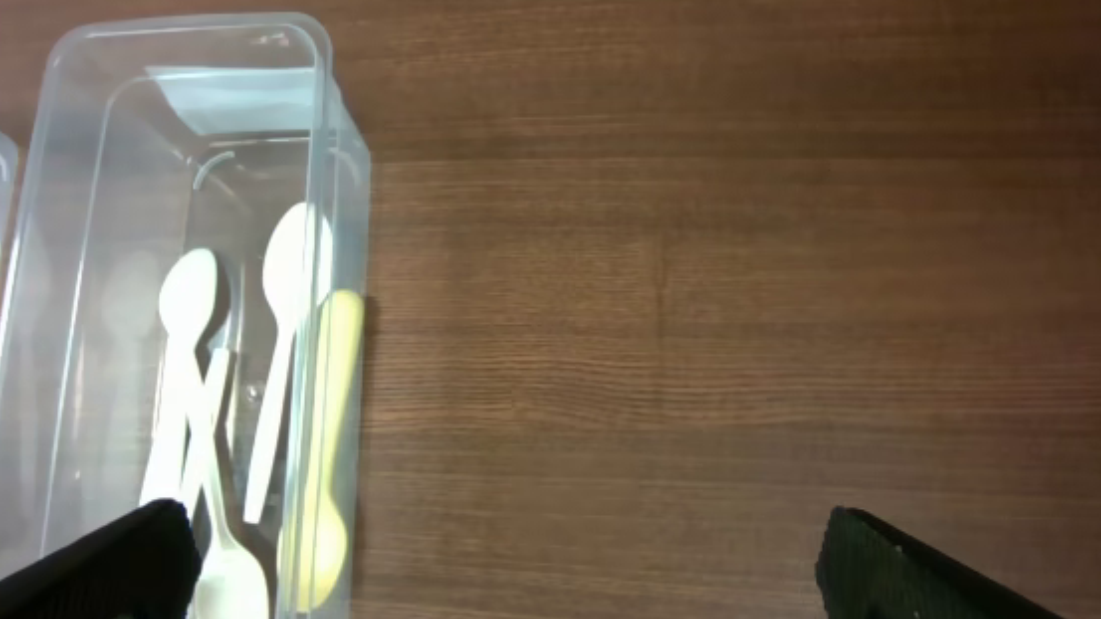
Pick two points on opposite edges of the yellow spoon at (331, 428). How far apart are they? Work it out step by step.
Actual size ≈ 15.6 cm
Edge pixels: (319, 605), (341, 291)
Size in the image = sqrt((341 - 319)^2 + (605 - 291)^2) = 315 px
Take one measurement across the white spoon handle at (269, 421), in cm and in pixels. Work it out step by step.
Actual size ≈ 10.3 cm
Edge pixels: (251, 523), (286, 327)
Size in the image = sqrt((286 - 251)^2 + (523 - 327)^2) = 199 px
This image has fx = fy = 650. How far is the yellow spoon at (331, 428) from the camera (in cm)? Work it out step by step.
Depth = focal length * actual size / size in the image = 650 * 15.6 / 315 = 32.2 cm
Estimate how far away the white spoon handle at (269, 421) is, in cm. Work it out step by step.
Depth = focal length * actual size / size in the image = 650 * 10.3 / 199 = 33.6 cm
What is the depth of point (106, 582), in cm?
7.5
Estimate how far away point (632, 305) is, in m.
0.341
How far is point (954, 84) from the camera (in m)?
0.353
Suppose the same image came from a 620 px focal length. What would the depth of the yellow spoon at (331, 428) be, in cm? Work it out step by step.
Depth = focal length * actual size / size in the image = 620 * 15.6 / 315 = 30.7 cm
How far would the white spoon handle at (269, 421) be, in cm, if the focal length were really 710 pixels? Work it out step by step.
Depth = focal length * actual size / size in the image = 710 * 10.3 / 199 = 36.7 cm
